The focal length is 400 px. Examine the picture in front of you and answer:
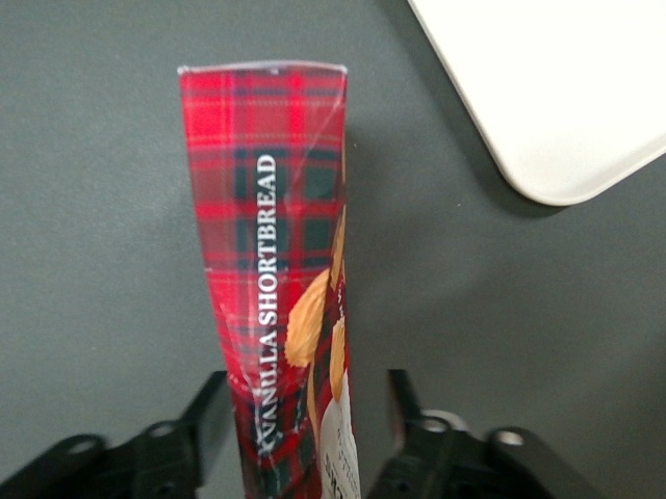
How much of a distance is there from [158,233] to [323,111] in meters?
0.134

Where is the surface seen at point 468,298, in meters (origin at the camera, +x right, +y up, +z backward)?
(0.069, -0.023, -0.209)

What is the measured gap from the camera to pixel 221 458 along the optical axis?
0.213 metres

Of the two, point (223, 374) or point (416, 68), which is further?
point (416, 68)

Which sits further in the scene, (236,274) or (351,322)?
(351,322)

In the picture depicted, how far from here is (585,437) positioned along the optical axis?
225 millimetres

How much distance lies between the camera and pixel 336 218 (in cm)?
10.3

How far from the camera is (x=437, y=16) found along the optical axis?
183 mm

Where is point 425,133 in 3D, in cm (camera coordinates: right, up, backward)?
(4.3, 5.9, -19.5)

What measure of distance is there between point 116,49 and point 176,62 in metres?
0.027

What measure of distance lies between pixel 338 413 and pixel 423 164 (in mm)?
122

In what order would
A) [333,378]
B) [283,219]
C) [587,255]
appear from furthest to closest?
[587,255] → [333,378] → [283,219]

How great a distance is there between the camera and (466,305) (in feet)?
0.686

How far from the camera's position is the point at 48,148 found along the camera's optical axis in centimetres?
18.8

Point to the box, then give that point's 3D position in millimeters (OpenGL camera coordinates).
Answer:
[279,270], at (-13, -4, -95)

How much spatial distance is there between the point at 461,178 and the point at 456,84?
0.044 m

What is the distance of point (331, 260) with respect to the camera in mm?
105

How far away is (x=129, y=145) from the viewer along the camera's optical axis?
0.189 metres
